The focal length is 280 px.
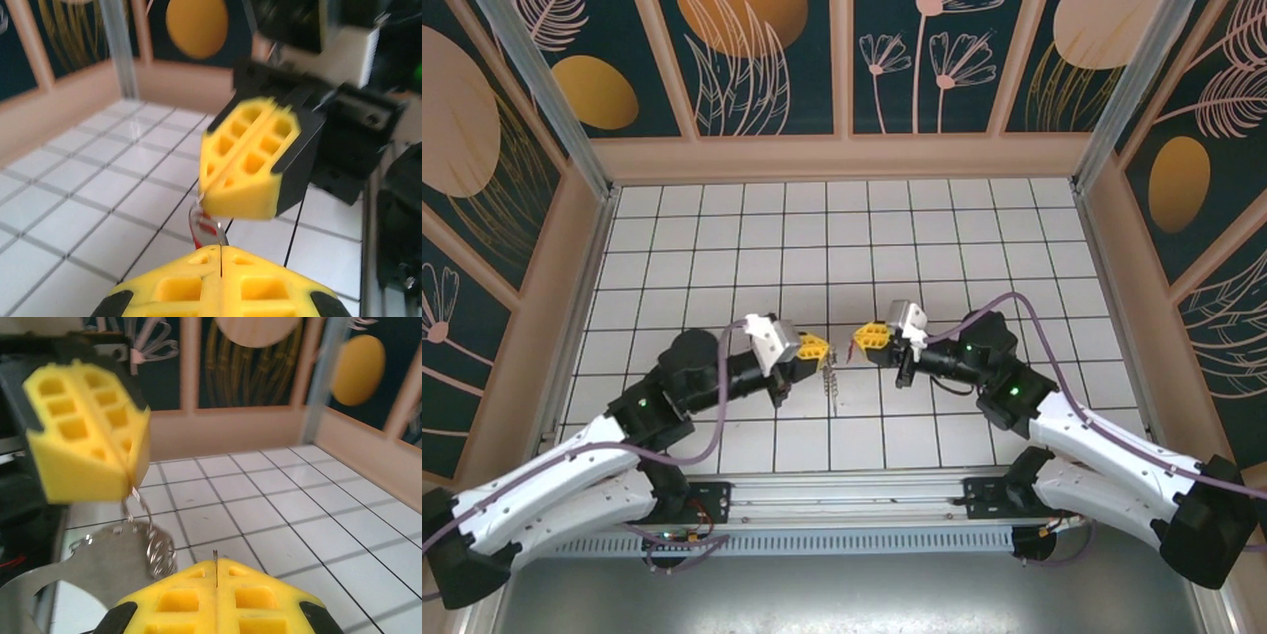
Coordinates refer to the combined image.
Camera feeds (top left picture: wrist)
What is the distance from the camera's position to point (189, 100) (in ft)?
2.823

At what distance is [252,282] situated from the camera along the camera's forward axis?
0.237ft

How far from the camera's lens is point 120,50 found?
0.851 metres

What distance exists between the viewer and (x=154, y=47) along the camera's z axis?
0.823 meters

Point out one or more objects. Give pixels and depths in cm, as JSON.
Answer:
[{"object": "key", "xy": [202, 228], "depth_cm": 15.2}]

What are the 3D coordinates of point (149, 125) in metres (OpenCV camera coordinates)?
(-0.159, -0.085, 0.742)

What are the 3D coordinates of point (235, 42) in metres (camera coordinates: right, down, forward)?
(0.062, -0.294, 0.715)

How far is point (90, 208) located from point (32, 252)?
10.7 centimetres

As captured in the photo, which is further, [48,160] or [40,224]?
[48,160]

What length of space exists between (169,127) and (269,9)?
615 mm

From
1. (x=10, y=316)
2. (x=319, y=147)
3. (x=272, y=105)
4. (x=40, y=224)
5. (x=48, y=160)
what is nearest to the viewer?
(x=272, y=105)

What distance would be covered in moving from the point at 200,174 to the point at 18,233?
0.455 meters

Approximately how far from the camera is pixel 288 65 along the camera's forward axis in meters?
0.172

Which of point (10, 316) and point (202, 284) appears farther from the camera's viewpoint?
point (10, 316)

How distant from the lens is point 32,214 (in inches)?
19.46

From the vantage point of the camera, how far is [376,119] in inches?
5.79

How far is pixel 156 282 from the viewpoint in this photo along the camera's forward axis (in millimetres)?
69

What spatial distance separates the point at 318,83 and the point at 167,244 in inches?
13.91
